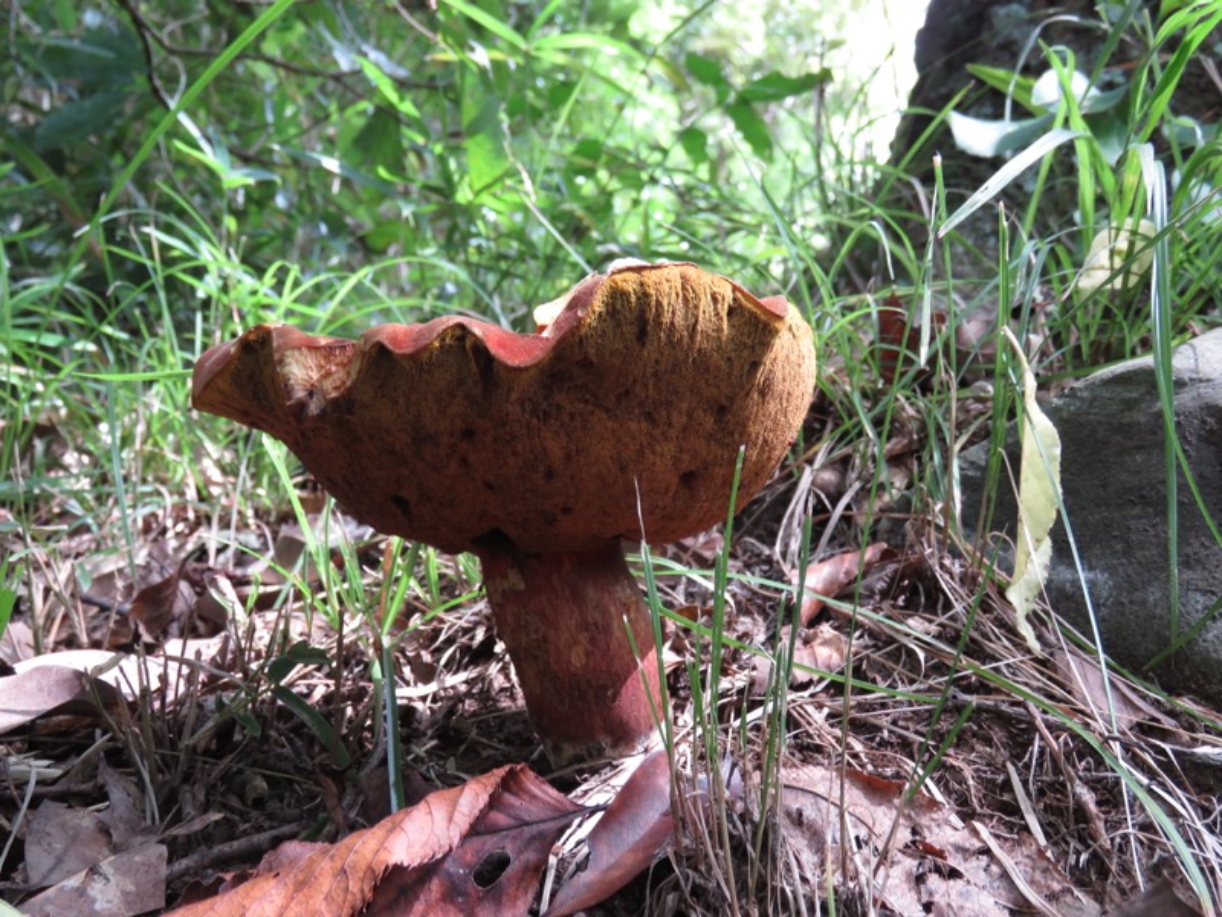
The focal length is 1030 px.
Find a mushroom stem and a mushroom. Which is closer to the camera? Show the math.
Mushroom stem: pixel (578, 647), depth: about 21.7 cm
Mushroom: pixel (546, 456), depth: about 18.6 cm
Comparison: 18.6 < 21.7
Answer: mushroom
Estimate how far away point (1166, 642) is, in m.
0.222
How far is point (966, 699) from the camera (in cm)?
21.6
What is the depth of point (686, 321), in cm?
17.2
